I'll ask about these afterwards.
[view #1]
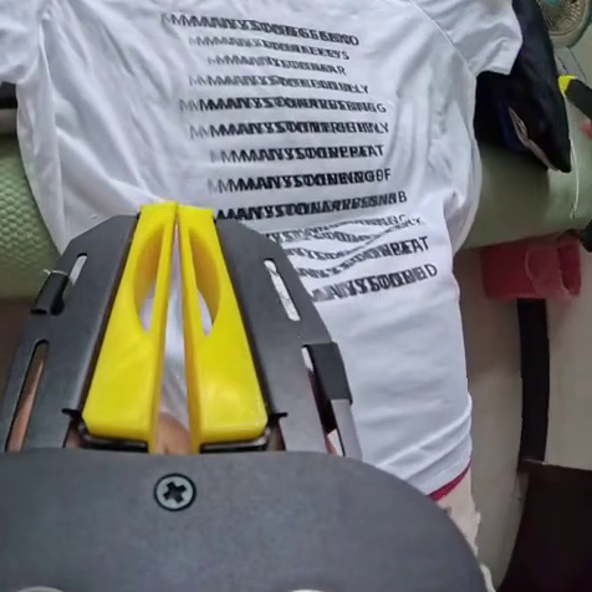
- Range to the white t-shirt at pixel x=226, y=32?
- I'd estimate 11.5 inches.
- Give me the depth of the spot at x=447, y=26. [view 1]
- 15.5 inches from the camera.
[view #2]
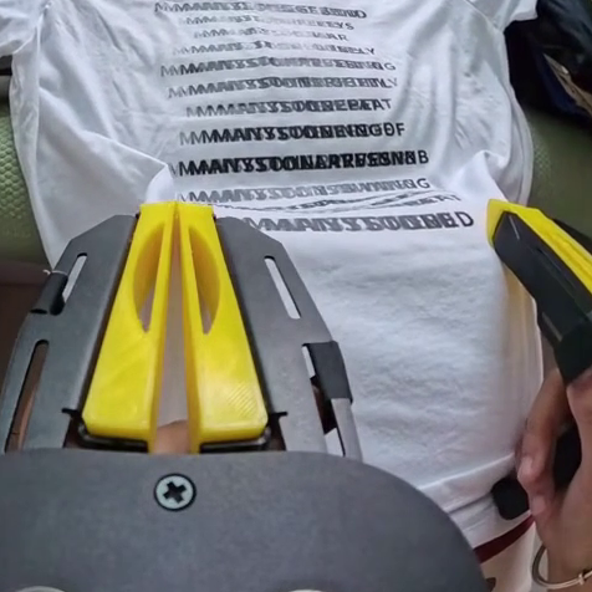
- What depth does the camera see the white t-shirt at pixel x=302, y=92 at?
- Around 11.2 inches.
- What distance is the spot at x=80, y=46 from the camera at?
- Depth: 8.9 inches.
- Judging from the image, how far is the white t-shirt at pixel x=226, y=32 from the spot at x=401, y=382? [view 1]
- Looks like 15.1 inches.
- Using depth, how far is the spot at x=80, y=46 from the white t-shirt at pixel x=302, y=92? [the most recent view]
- Approximately 8.7 inches.
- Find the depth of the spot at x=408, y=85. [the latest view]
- Maybe 12.4 inches.
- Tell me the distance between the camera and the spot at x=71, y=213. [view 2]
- Somewhere near 9.0 inches.
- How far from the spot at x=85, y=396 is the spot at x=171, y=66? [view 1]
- approx 12.3 inches
